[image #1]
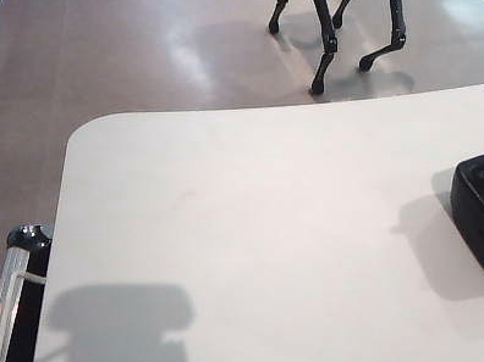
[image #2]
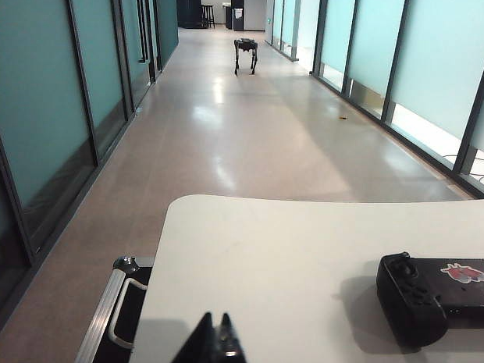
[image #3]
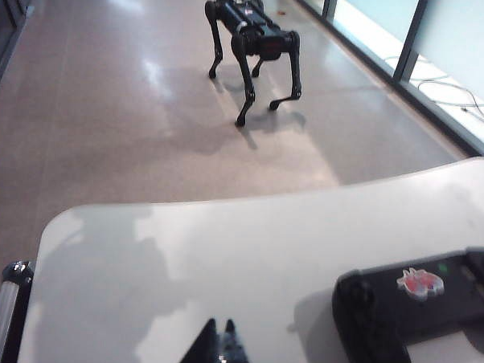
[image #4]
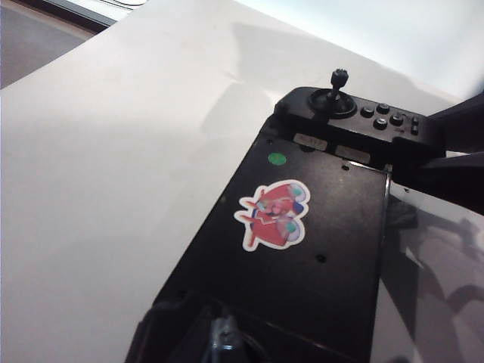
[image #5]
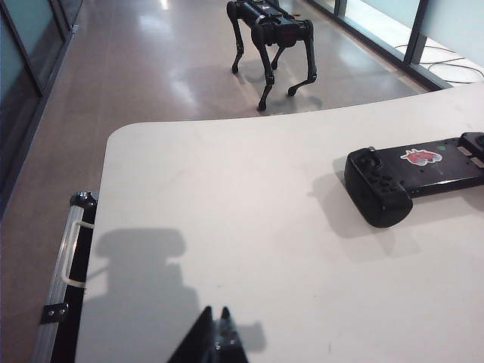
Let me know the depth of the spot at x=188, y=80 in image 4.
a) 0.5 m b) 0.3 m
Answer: b
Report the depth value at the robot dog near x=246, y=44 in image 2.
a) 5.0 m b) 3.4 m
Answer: a
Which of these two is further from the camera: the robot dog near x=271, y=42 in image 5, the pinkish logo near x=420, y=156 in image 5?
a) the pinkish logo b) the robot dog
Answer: b
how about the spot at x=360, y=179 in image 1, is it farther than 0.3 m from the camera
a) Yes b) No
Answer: a
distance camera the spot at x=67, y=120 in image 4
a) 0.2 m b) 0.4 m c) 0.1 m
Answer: a
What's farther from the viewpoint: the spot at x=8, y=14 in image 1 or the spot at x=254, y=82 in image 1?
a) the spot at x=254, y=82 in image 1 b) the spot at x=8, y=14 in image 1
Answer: b
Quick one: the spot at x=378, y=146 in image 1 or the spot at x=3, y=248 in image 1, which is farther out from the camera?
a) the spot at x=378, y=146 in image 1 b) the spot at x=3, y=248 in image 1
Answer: b
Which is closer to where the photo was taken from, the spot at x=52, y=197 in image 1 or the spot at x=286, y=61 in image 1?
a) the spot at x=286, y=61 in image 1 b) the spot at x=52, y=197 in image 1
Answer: b
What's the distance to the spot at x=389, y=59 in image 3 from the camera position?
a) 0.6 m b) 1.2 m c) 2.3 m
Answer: c
